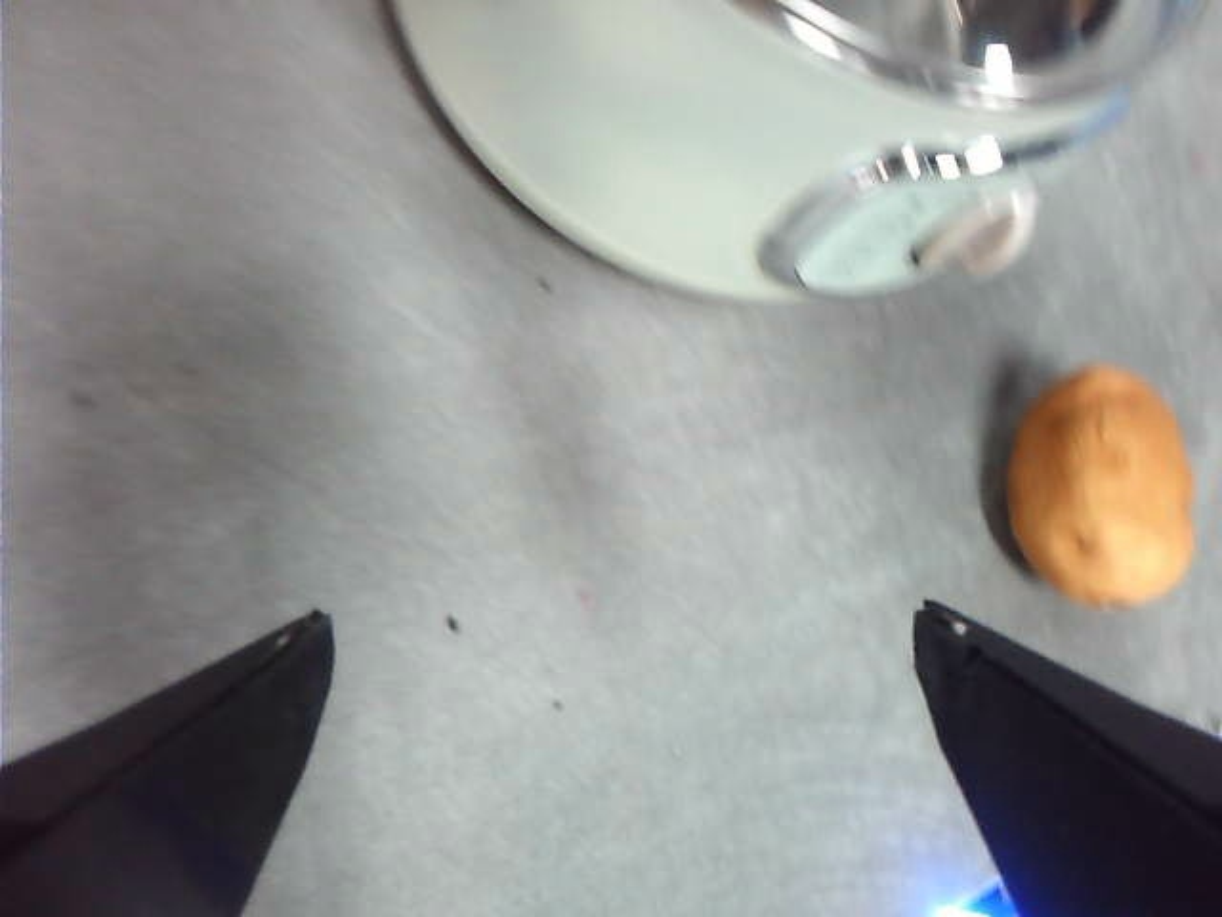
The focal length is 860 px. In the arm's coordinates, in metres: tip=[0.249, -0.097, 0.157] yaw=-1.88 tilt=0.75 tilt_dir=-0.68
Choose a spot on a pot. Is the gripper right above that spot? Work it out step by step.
Pot: at (764, 132)
Where the gripper would land: (472, 696)
Offset right in the image ≈ 0.052 m
Offset up in the image ≈ 0.134 m
Image right, in the arm's axes = (cos(yaw), sin(yaw)) = (cos(-1.88), sin(-1.88)) = (-0.304, -0.953)
Image up, in the arm's axes = (-sin(yaw), cos(yaw)) = (0.953, -0.304)
Move = offset right · image right + offset up · image up = 0.052 · (-0.304, -0.953) + 0.134 · (0.953, -0.304) = (0.112, -0.090) m
Goal = tip + move = (0.249, -0.097) + (0.112, -0.090) = (0.361, -0.187) m
Length of the move = √(0.112² + (-0.090)²) = 0.144 m
Lined up (within 0.02 m)? 0.144 ≥ 0.02, so no
